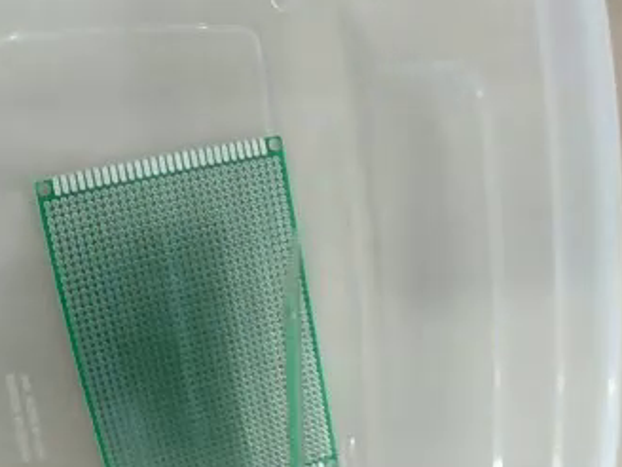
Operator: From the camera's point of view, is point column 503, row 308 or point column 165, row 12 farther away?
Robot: It's point column 503, row 308.
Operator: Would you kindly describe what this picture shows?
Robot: A green perforated circuit board with a row of silvery contacts along one end lies in a translucent plastic container, with a thin greenish strip visible over its right side.
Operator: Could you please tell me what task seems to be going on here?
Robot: It looks as though a circuit board is being picked up from or placed into a plastic container, though the photo alone doesn't make it certain.
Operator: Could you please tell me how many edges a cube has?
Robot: Twelve edges.
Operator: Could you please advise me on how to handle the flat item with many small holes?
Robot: Please hold it gently by its edges and avoid bending it or touching the metal contacts.
